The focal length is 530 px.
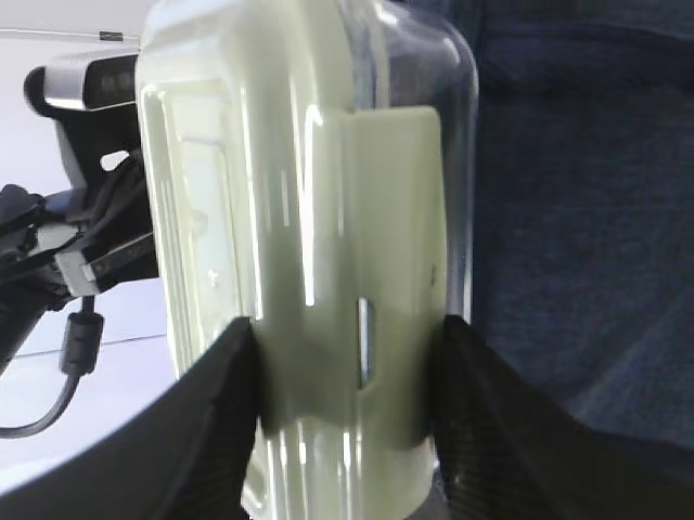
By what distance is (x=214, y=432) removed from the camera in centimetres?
7.6

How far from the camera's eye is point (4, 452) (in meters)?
1.299

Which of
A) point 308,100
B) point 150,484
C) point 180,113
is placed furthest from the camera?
point 180,113

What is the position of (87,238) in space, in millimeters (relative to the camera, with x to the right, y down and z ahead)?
(-115, -1, 234)

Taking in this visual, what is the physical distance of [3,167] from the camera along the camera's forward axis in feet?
3.505

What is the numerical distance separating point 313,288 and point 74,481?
0.047 m

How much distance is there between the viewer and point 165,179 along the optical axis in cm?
14.6

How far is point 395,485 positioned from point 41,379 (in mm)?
1363

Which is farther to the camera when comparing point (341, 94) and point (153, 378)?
point (153, 378)

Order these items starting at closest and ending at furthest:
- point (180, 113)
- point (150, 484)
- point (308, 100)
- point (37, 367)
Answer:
point (150, 484) < point (308, 100) < point (180, 113) < point (37, 367)

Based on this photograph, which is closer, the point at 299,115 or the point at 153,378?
the point at 299,115

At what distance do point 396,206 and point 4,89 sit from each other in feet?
3.935

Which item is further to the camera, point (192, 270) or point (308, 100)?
point (192, 270)

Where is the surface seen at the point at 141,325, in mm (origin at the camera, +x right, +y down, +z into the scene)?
(-542, 220, 1392)

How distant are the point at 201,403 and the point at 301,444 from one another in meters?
0.032

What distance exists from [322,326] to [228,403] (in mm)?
22

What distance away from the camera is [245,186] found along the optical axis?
0.101m

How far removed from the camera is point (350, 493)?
10.6cm

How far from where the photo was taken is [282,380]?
0.346 feet

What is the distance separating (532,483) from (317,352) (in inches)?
1.87

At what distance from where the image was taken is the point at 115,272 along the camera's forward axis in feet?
0.768

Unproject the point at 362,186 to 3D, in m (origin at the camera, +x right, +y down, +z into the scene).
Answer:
(0.002, -0.009, 0.091)

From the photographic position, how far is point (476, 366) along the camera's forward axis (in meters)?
0.094
